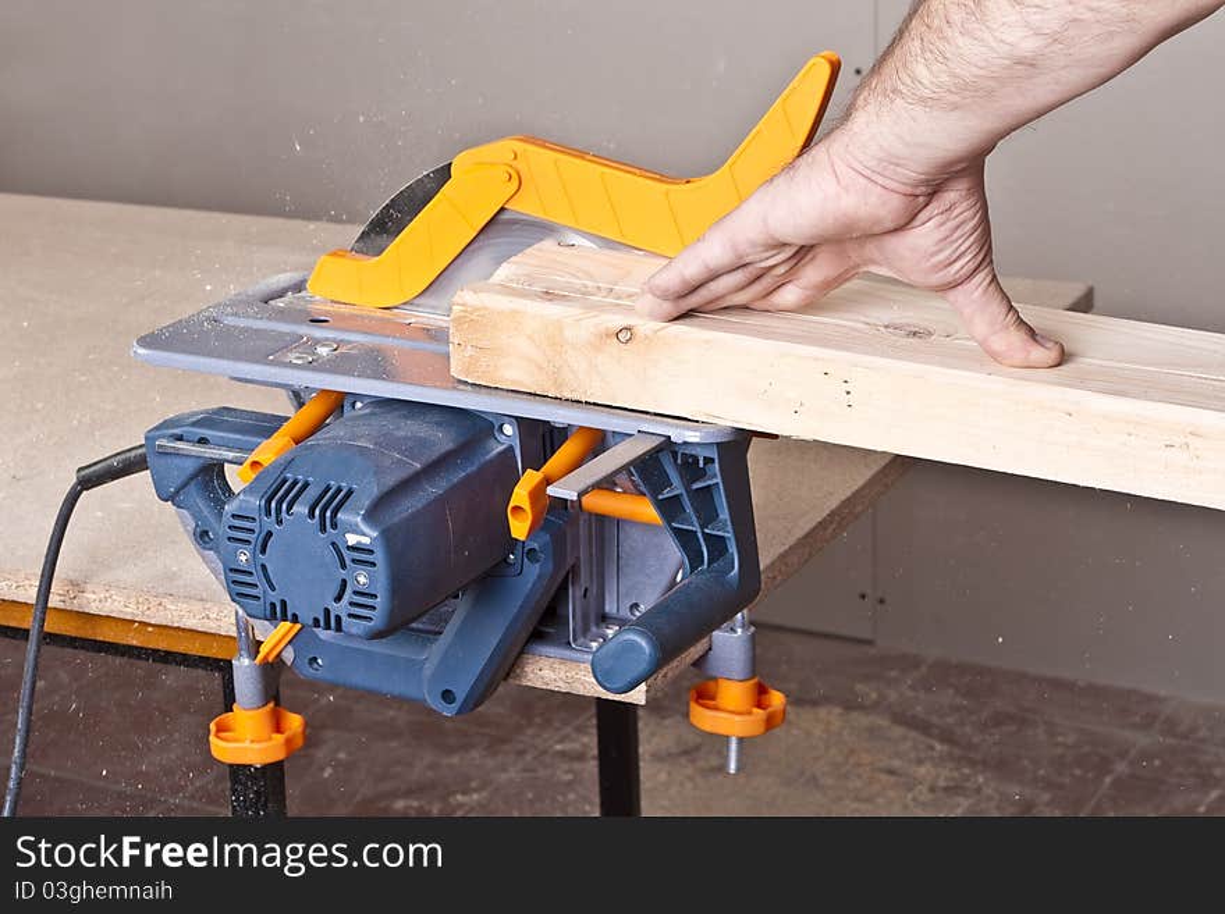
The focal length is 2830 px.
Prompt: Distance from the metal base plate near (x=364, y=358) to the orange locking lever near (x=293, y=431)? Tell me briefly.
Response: Roughly 0.06 m.

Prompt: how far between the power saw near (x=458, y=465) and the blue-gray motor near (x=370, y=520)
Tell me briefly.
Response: About 0.08 m apart.

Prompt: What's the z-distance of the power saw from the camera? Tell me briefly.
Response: Somewhere near 1.37 m.

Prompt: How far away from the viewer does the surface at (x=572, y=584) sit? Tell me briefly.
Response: Its depth is about 1.44 m.

